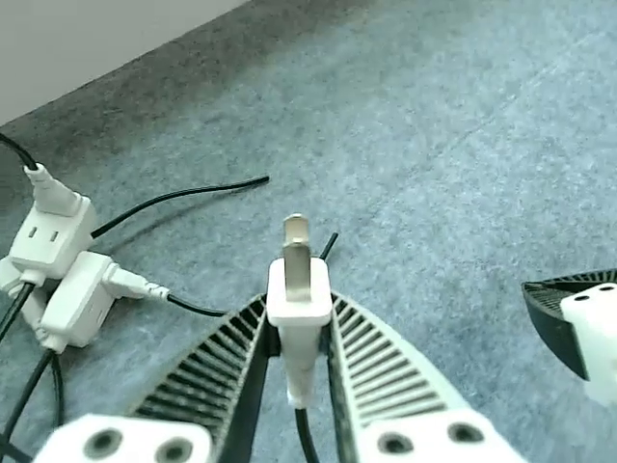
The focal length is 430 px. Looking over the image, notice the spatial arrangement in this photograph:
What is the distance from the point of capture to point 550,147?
0.341 meters

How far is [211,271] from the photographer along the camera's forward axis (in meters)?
0.279

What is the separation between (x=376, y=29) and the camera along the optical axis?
459 mm

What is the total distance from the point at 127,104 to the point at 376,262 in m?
0.271

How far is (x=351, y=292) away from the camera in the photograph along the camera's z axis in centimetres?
26.7

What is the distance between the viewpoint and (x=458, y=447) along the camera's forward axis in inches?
2.76

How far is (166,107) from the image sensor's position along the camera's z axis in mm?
390

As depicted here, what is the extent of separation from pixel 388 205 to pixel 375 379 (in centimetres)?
22.8

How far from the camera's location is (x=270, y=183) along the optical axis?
1.073 ft

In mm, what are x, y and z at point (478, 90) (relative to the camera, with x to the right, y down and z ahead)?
(151, -126, 389)

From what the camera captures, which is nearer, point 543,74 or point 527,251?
point 527,251

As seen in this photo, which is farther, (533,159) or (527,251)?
(533,159)

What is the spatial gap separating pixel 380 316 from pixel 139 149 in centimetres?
23.7

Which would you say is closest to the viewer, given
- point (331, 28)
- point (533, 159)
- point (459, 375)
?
point (459, 375)

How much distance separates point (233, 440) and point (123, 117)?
36.2 centimetres

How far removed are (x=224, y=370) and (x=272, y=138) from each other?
0.938 feet

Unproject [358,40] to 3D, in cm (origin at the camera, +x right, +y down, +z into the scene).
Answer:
(5.1, -19.4, 44.6)

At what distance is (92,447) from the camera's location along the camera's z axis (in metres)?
0.071

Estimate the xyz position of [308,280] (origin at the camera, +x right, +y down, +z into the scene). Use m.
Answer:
(0.000, 0.012, 0.111)

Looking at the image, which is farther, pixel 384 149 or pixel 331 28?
pixel 331 28

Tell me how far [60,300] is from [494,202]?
281mm

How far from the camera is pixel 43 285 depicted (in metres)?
0.253

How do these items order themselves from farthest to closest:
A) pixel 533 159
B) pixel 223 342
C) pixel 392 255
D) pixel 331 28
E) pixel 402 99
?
1. pixel 331 28
2. pixel 402 99
3. pixel 533 159
4. pixel 392 255
5. pixel 223 342
